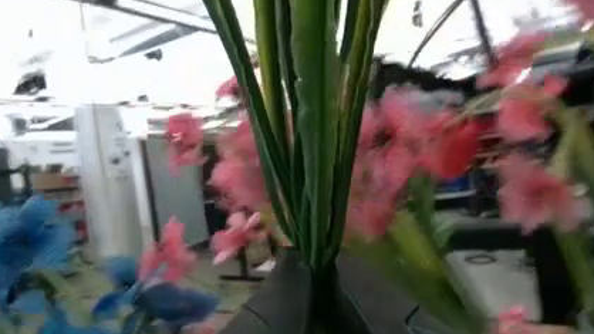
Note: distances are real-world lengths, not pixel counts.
**Question:** how far between the spot at (290, 24) and the spot at (114, 0)
**Answer:** 3310 millimetres.

**Question:** how far between the spot at (273, 31) and the spot at (296, 6)
**Answer:** 8 millimetres.

**Question:** how far between the spot at (336, 287) and the spot at (323, 103)
**Answer:** 36 millimetres.

**Question:** Less than 150 millimetres between the lens and the spot at (336, 287)? Yes or no?
**Answer:** Yes.

